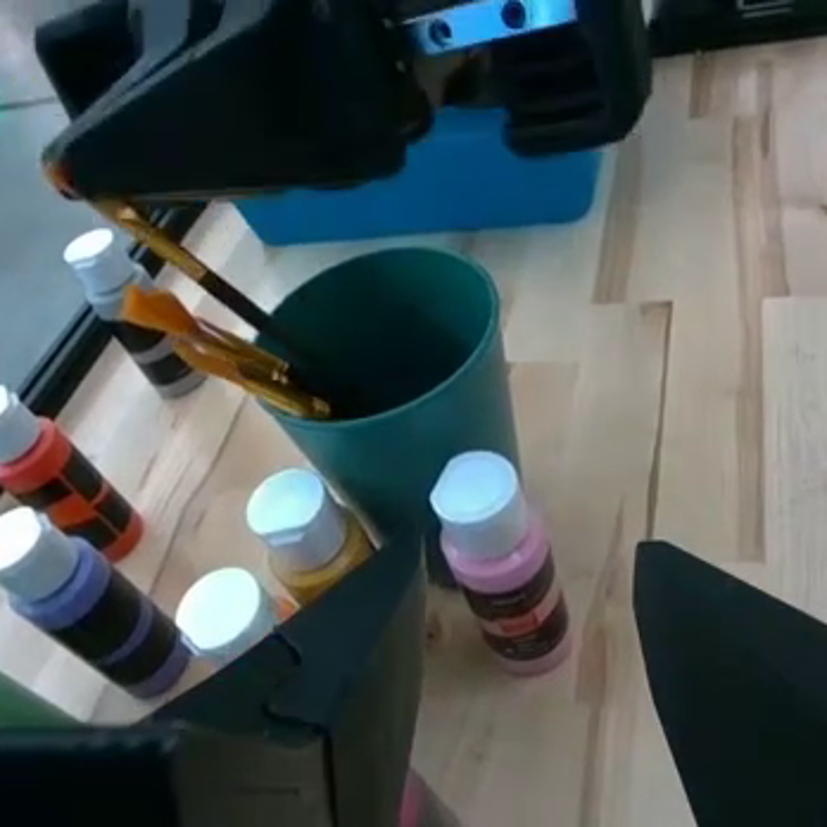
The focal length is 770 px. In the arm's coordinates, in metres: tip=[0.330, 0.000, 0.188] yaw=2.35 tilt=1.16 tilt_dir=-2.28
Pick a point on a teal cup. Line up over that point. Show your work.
Teal cup: at (393, 317)
Where the gripper would land: below the picture
Gap right in the picture ≈ -0.052 m
Gap up in the picture ≈ 0.178 m
Picture right, in the arm's axes = (cos(yaw), sin(yaw)) = (cos(2.35), sin(2.35)) = (-0.703, 0.711)
Picture up, in the arm's axes = (-sin(yaw), cos(yaw)) = (-0.711, -0.703)
Move = gap right * picture right + gap up * picture up = -0.052 * (-0.703, 0.711) + 0.178 * (-0.711, -0.703) = (-0.090, -0.162) m
Target = tip + move = (0.330, 0.000) + (-0.090, -0.162) = (0.240, -0.162) m
Length of the move = sqrt((-0.090)^2 + (-0.162)^2) = 0.185 m
Lined up before moving (within 0.02 m)? 0.185 >= 0.02, so no
